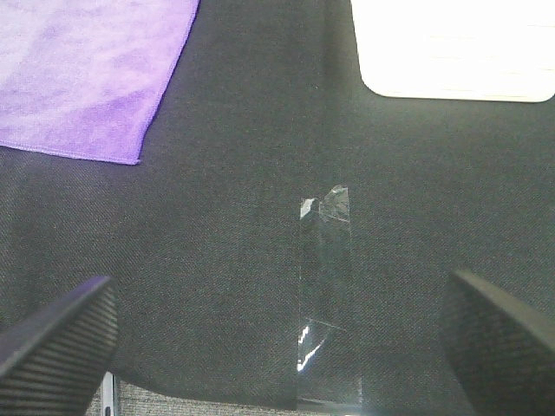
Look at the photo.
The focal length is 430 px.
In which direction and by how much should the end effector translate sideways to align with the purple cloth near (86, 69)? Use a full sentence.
Relative to the jaws, the side-to-side position of the purple cloth near (86, 69) is 0.19 meters to the left.

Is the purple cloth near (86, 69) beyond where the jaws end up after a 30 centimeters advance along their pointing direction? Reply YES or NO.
YES

